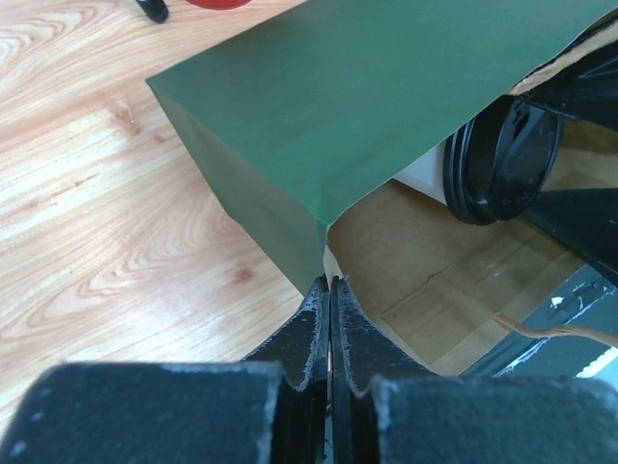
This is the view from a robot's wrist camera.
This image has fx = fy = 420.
Q: The spot at x=181, y=203 is how far from the camera? Answer in centimetres. Tell me briefly.
A: Looks like 37.6 centimeters.
Q: how far away is the spot at x=127, y=267 from the camera in this shot
Answer in centimetres. Tell me briefly.
A: Around 36.3 centimeters.
Q: the depth at the spot at x=24, y=321? Answer in centimetres. Tell me briefly.
A: Its depth is about 34.6 centimeters.
Q: Please report the distance between the lens and the spot at x=193, y=245. Answer in centimetres. Tell me briefly.
A: The camera is 37.5 centimeters from the spot at x=193, y=245.
Q: If I'm looking through this camera, how far away is the spot at x=99, y=337? Answer in centimetres. Tell me briefly.
A: Around 35.4 centimeters.
Q: What's the depth of the spot at x=162, y=48 in this frame? Answer in centimetres. Tell me briefly.
A: Somewhere near 38.5 centimeters.
